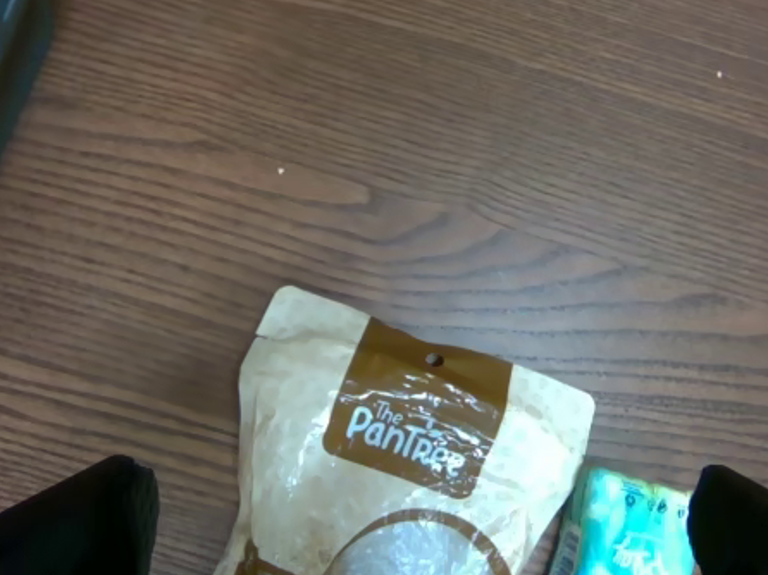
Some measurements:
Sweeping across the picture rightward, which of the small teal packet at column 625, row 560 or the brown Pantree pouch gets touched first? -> The brown Pantree pouch
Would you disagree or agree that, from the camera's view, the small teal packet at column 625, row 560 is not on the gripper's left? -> Agree
